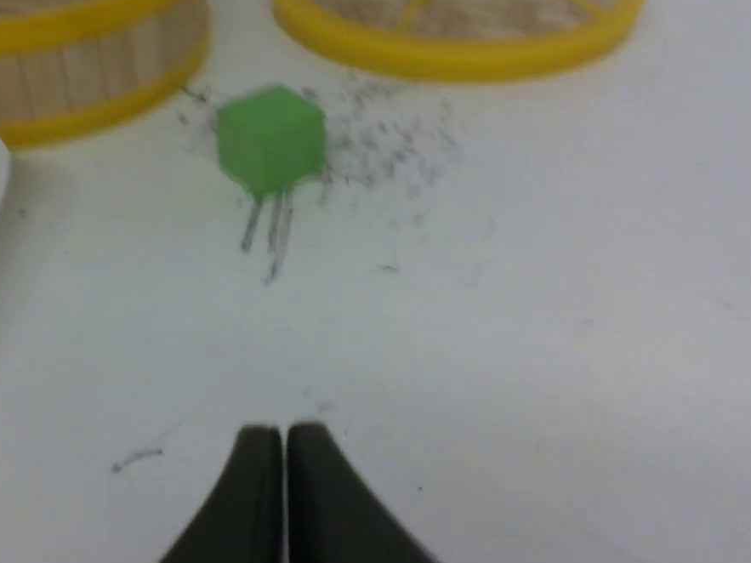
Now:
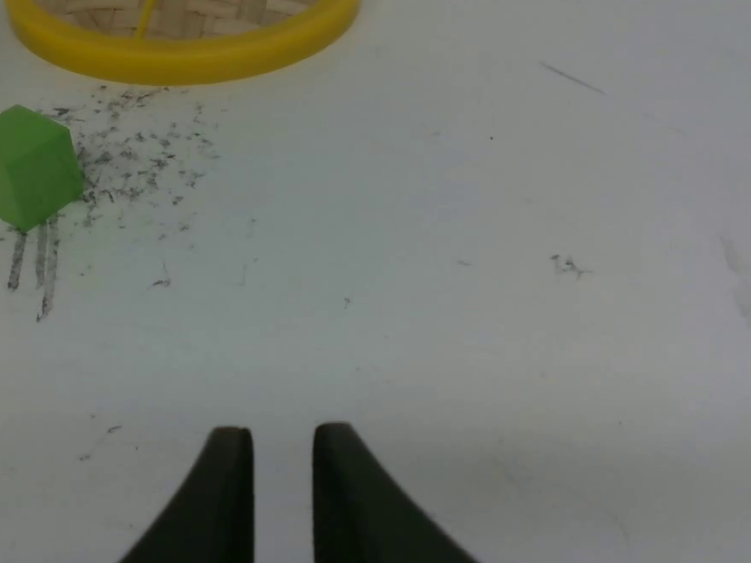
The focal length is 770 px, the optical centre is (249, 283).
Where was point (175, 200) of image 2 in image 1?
[411, 192]
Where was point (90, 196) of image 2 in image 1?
[327, 177]
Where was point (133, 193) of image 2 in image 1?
[369, 180]
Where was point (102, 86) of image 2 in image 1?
[351, 75]
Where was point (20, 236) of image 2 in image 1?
[257, 202]
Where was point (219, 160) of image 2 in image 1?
[462, 161]
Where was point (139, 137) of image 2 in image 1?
[382, 128]
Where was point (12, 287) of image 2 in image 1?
[244, 248]
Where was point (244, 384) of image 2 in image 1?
[464, 387]
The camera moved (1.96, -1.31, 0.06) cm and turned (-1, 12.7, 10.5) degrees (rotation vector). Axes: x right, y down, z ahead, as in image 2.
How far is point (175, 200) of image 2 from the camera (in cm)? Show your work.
In image 1: (411, 192)
Lens distortion: small
Without the rotation = (411, 192) rotated by (1, -12.7, -10.5) degrees = (219, 168)
Disparity in x = 219 − 175 = 44 px
Pixels from centre = 219 − 249 = -30 px
Depth = (focal length × move right − pixels from centre × move ahead) / disparity = (770 × 1.96 − (-30) × 0.06) / 44 = (1509.2 − (-1.8)) / 44 = 1511 / 44 = 34.3 cm
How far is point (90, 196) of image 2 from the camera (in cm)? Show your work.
In image 1: (327, 177)
Lens distortion: small
Without the rotation = (327, 177) rotated by (1, -12.7, -10.5) degrees = (134, 166)
Disparity in x = 134 − 90 = 44 px
Pixels from centre = 134 − 249 = -115 px
Depth = (focal length × move right − pixels from centre × move ahead) / disparity = (770 × 1.96 − (-115) × 0.06) / 44 = (1509.2 − (-6.9)) / 44 = 1516.1 / 44 = 34.5 cm
